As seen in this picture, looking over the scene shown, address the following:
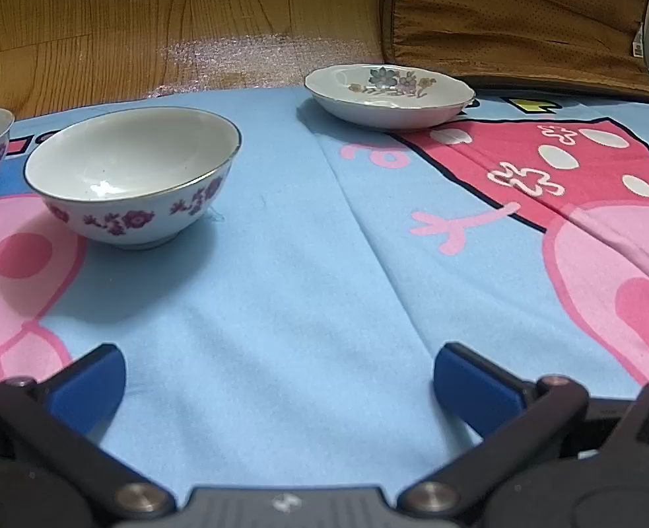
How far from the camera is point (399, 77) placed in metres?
0.363

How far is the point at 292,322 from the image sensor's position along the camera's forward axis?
17.0 centimetres

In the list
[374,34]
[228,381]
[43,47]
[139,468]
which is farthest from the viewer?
[374,34]

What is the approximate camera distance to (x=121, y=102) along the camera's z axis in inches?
13.91

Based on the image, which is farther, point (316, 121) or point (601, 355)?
point (316, 121)

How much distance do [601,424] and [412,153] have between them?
0.721 ft

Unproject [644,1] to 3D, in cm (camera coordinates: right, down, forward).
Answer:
(43.4, -33.4, 47.8)

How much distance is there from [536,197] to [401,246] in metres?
0.092

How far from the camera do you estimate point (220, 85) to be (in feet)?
1.275

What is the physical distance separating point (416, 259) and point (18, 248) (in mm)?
176

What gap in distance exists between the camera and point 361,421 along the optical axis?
0.458 ft

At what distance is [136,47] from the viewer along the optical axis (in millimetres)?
373

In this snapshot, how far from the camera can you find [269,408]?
0.142 metres

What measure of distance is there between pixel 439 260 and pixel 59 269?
0.519 ft

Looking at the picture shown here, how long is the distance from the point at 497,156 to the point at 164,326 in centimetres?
21.7

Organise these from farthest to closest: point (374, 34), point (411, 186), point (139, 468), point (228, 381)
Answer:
point (374, 34) → point (411, 186) → point (228, 381) → point (139, 468)

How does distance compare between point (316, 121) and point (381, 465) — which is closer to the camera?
point (381, 465)

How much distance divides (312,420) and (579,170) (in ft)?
0.772

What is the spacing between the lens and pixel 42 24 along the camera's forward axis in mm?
340

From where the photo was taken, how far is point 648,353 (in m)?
0.158

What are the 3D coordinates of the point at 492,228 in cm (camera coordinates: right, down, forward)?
(7.8, -1.5, 21.9)

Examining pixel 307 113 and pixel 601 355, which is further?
pixel 307 113

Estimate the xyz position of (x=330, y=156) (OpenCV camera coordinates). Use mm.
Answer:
(4, -60, 271)
